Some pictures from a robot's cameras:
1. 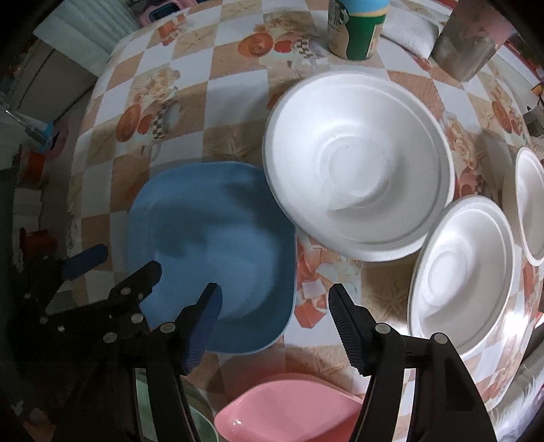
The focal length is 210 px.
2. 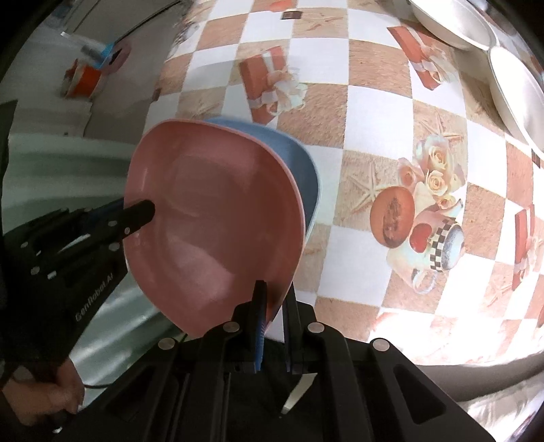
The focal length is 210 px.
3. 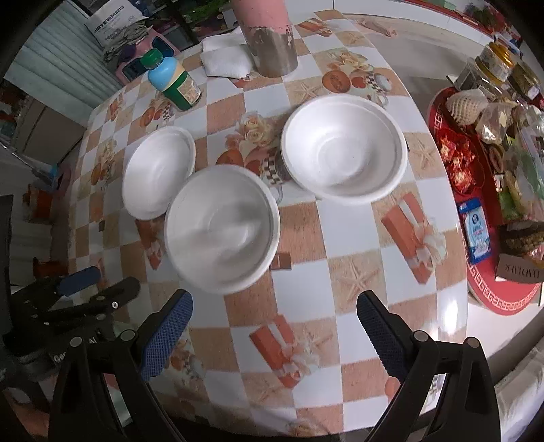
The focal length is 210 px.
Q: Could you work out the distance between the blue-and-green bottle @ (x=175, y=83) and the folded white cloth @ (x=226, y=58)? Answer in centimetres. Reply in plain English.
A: My estimate is 9.8 centimetres.
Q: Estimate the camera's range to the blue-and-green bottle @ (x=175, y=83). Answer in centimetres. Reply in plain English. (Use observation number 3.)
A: Approximately 21.9 centimetres.
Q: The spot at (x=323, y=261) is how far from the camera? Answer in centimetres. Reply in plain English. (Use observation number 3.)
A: 21.9 centimetres, roughly.
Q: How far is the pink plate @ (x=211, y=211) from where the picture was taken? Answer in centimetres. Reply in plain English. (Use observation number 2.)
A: I'd estimate 15.0 centimetres.
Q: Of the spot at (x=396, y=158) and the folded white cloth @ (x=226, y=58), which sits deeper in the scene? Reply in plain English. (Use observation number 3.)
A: The more distant is the folded white cloth @ (x=226, y=58).
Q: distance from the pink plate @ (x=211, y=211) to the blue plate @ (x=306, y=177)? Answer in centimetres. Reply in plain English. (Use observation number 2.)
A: Straight line: 7.4 centimetres.
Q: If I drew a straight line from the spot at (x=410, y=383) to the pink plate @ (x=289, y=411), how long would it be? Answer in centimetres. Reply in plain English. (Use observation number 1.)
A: I get 12.9 centimetres.
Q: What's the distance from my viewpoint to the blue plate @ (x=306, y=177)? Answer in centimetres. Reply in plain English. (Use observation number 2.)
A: I'd estimate 14.9 centimetres.
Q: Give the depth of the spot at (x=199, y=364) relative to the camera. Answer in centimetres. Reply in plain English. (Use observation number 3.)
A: The depth is 23.2 centimetres.
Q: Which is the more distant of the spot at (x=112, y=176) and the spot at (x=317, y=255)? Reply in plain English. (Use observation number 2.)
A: Looks like the spot at (x=112, y=176).
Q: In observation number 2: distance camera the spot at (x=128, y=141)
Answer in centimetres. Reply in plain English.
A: That's 58.4 centimetres.
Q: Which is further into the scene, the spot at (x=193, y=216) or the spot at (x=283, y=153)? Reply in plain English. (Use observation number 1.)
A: The farther one is the spot at (x=193, y=216).
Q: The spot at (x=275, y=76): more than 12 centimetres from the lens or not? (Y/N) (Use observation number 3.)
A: Y
